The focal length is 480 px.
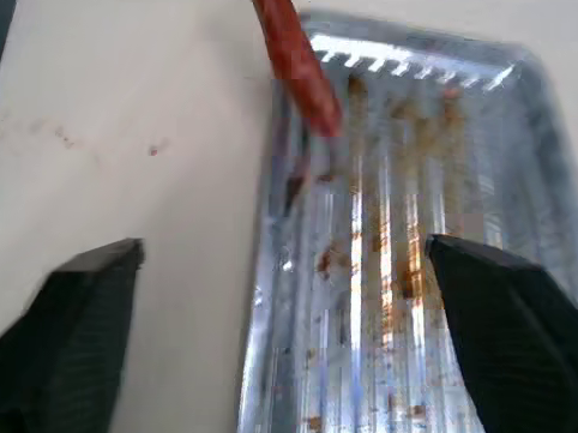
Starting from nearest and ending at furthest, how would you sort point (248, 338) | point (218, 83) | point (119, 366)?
point (119, 366)
point (248, 338)
point (218, 83)

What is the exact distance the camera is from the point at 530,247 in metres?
0.207

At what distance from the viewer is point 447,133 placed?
9.00 inches

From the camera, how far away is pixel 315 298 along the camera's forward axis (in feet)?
0.617

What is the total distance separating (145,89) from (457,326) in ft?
0.566

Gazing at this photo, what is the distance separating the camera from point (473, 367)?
0.272 feet

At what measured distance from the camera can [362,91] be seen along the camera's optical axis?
230mm

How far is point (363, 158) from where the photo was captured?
0.218m

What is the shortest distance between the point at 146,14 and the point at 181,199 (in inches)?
3.97

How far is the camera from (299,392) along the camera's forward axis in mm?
173

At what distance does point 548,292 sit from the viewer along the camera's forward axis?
0.071 m

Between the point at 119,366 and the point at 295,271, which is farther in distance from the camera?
the point at 295,271

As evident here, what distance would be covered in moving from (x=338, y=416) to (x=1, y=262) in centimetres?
13.3

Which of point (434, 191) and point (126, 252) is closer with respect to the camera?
point (126, 252)

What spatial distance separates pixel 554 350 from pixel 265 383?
12.5 cm

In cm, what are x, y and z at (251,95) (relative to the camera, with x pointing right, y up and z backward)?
(-1.8, 5.6, -21.9)

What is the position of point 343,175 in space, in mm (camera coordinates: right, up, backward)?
(24, 18, -212)

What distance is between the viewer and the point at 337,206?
0.205 m

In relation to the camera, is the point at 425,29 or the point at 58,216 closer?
the point at 58,216

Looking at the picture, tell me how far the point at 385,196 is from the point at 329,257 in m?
0.040

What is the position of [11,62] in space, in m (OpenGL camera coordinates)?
(-0.124, 0.069, -0.203)

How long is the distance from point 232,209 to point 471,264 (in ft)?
0.414

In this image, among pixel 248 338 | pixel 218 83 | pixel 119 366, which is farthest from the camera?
pixel 218 83
